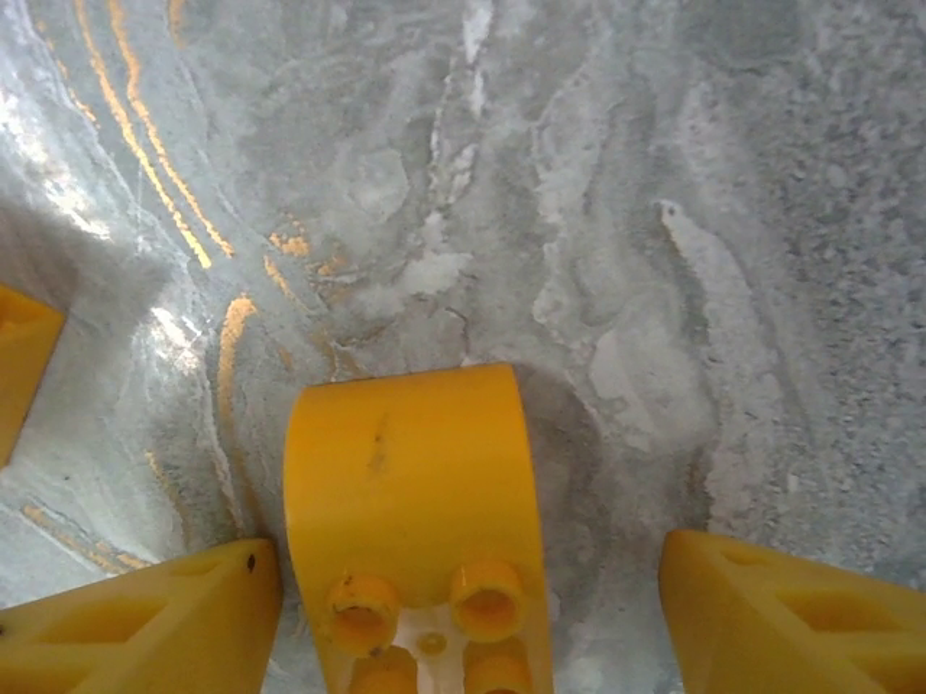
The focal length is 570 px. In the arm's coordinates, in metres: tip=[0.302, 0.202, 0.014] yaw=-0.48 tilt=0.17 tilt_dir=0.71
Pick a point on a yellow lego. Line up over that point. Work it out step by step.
Yellow lego: pixel (413, 524)
Spot straight below the gripper: (471, 561)
Offset right in the picture: about -0.009 m
Offset up in the picture: about 0.019 m
Picture right, in the arm's axes = (cos(yaw), sin(yaw)) = (cos(-0.48), sin(-0.48)) = (0.887, -0.462)
Picture up, in the arm's axes = (-sin(yaw), cos(yaw)) = (0.462, 0.887)
Move = offset right * picture right + offset up * picture up = -0.009 * (0.887, -0.462) + 0.019 * (0.462, 0.887) = (0.001, 0.021) m
New position = tip + move = (0.302, 0.202) + (0.001, 0.021) = (0.303, 0.223) m
Length of the move = sqrt(0.001^2 + 0.021^2) = 0.021 m
Lined up already (within 0.02 m)? 0.021 >= 0.02, so no
